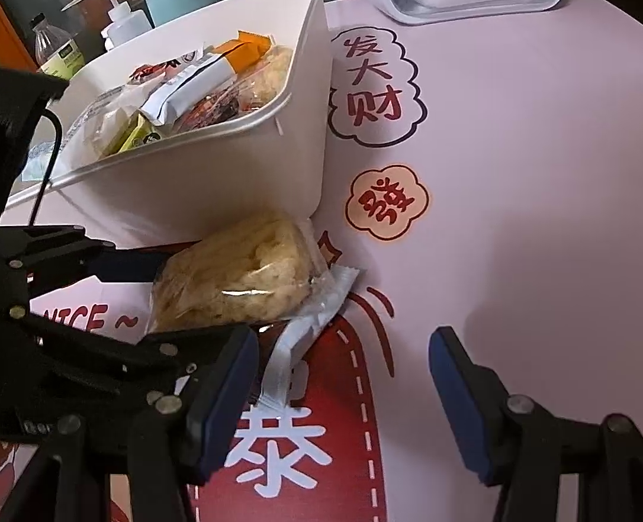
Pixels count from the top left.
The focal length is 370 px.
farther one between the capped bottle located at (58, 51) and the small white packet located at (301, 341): capped bottle
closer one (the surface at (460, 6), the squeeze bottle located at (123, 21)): surface at (460, 6)
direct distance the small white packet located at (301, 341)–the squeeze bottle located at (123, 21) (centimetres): 48.6
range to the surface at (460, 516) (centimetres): 11.5
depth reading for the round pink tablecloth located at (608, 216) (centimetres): 16.2
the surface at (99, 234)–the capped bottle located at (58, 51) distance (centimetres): 44.8
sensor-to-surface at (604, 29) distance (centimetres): 26.4
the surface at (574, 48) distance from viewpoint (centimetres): 25.1
